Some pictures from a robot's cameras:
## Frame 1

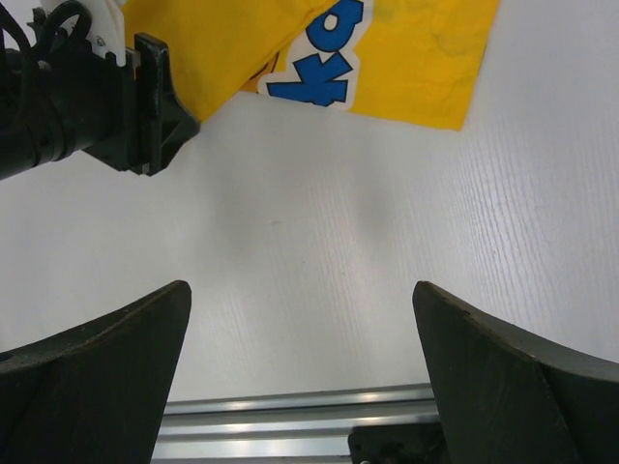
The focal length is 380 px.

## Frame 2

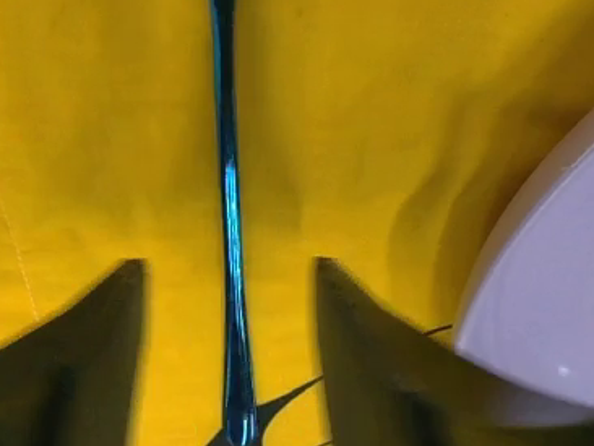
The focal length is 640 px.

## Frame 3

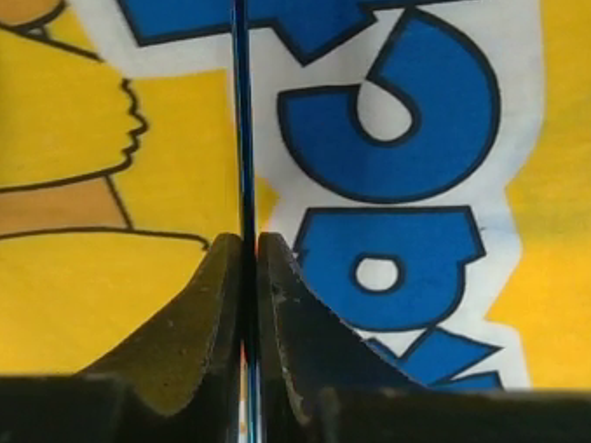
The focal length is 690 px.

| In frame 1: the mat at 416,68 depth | 30.3 cm |
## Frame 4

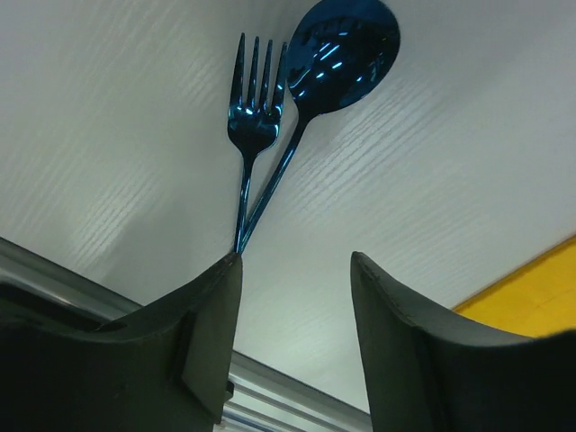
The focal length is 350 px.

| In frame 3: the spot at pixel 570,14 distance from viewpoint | 11.9 cm |
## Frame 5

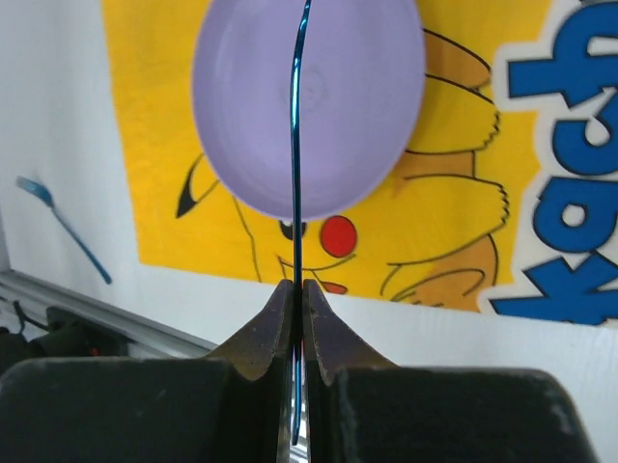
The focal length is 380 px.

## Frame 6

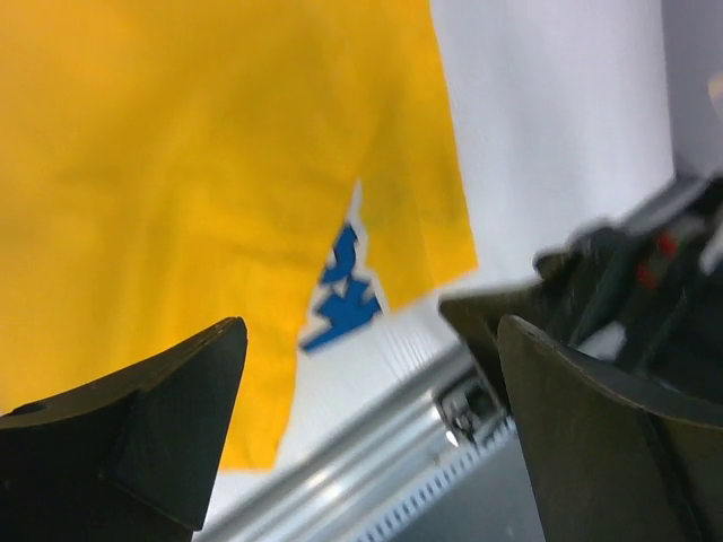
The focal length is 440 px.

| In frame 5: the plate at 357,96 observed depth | 27.2 cm |
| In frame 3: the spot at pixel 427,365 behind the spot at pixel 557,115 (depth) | 6.1 cm |
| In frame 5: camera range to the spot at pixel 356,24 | 26.0 cm |
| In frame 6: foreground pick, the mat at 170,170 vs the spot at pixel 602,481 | The spot at pixel 602,481 |
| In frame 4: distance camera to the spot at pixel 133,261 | 21.7 cm |
